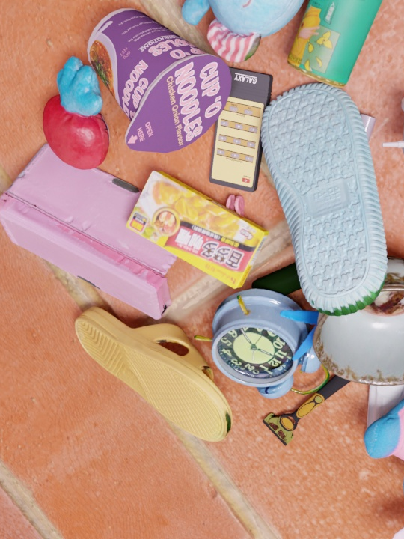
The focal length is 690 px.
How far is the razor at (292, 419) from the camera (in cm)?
85.5
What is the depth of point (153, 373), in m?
0.823
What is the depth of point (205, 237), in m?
0.781
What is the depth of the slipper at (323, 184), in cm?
70.5
